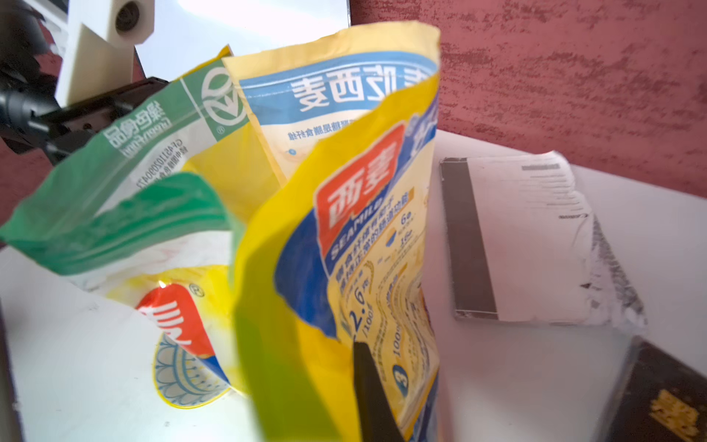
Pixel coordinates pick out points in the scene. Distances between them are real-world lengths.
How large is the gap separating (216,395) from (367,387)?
26.2cm

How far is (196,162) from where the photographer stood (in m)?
0.141

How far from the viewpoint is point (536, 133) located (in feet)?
1.379

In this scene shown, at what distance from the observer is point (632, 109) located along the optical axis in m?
0.332

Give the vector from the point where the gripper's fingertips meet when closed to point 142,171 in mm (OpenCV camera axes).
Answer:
(-104, -71, 28)

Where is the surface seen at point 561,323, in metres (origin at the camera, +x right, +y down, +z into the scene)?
(0.219, 0.104, 0.256)

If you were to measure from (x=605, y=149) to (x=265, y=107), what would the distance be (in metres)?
0.496

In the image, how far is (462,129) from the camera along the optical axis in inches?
19.56

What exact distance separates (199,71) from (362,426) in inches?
6.76

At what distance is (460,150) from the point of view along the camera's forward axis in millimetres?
459

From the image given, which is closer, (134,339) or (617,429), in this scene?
(617,429)

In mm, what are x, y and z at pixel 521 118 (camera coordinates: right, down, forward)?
(292, -155, 419)

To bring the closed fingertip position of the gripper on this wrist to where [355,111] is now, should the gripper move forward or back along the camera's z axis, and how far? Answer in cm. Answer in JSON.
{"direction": "forward", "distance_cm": 5.0}

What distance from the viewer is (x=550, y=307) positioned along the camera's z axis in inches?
10.47

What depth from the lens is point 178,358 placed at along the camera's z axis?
0.279 metres

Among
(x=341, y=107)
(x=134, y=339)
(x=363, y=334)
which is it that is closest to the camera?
(x=363, y=334)

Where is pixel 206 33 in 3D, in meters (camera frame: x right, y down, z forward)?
(-0.255, -0.303, 0.442)

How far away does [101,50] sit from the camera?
16.0cm

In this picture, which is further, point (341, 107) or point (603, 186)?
point (603, 186)

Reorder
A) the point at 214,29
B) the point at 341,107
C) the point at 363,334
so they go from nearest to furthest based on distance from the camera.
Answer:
the point at 363,334
the point at 341,107
the point at 214,29

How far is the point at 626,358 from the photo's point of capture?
241mm

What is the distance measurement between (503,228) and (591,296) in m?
0.108

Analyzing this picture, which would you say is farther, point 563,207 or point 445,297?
point 563,207

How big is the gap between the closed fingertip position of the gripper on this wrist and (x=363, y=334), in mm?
25

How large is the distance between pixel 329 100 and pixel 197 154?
8.2 cm

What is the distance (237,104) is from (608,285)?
386 millimetres

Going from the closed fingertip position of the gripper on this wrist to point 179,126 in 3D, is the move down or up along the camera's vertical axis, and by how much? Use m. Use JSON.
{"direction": "up", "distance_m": 0.097}
